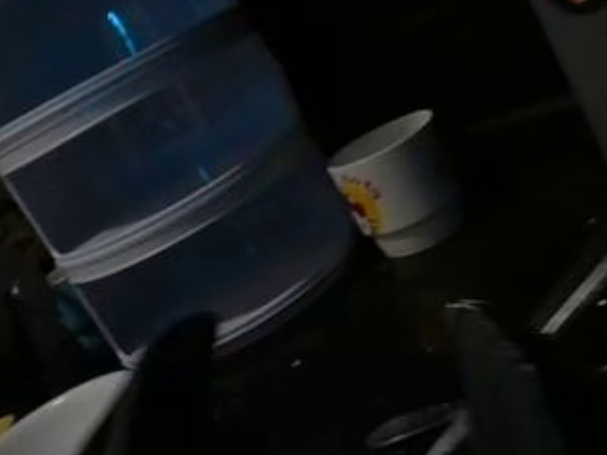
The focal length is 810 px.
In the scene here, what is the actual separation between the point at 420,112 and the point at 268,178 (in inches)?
4.73

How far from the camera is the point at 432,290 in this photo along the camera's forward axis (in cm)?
49.9

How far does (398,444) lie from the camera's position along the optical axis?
0.362 meters

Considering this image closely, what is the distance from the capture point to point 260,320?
0.575 meters

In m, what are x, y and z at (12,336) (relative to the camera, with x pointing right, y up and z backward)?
(-0.231, -0.085, -0.625)

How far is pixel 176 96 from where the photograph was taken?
0.563 m

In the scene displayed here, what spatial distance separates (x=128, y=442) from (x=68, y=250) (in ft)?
1.785

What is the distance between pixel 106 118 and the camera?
54.5cm

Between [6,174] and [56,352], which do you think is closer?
[6,174]

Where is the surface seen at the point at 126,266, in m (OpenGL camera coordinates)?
(-0.129, -0.027, -0.574)

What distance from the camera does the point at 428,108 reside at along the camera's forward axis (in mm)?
593

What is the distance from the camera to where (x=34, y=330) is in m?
0.640

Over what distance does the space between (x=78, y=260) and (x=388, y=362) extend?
0.266 metres

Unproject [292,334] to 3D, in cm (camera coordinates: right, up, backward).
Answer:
(-0.8, -7.3, -55.3)

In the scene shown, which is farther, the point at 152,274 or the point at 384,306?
the point at 152,274

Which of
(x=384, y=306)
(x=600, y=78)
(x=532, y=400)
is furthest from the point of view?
(x=384, y=306)

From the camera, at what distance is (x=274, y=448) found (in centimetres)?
41.5

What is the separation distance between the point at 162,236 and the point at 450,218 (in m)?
0.203

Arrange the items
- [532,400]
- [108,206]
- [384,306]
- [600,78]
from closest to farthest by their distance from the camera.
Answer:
[532,400]
[600,78]
[384,306]
[108,206]

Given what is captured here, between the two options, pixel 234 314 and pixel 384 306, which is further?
pixel 234 314

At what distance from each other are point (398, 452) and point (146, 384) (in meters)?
0.290

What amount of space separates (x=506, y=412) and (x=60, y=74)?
19.96 inches

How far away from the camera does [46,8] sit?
20.66 inches
